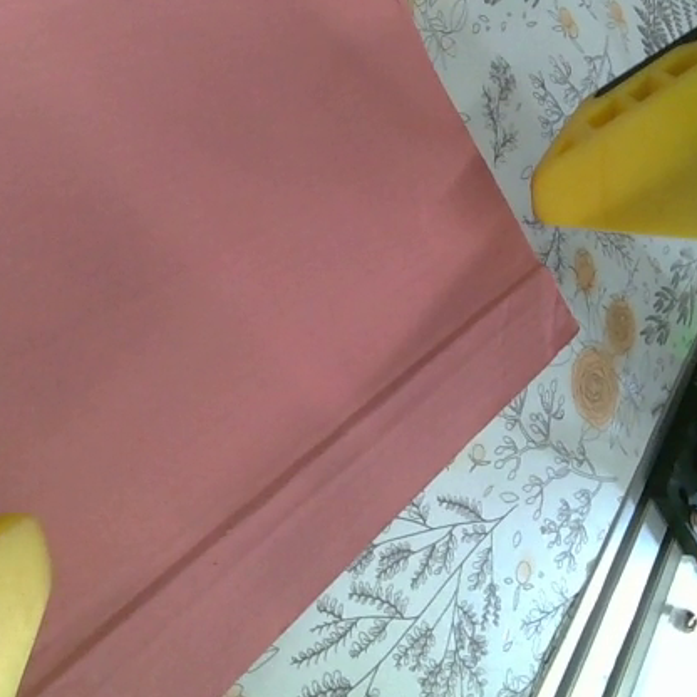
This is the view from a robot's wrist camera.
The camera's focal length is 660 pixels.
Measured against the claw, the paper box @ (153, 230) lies left.
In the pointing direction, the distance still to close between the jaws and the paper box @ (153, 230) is 8.4 cm.
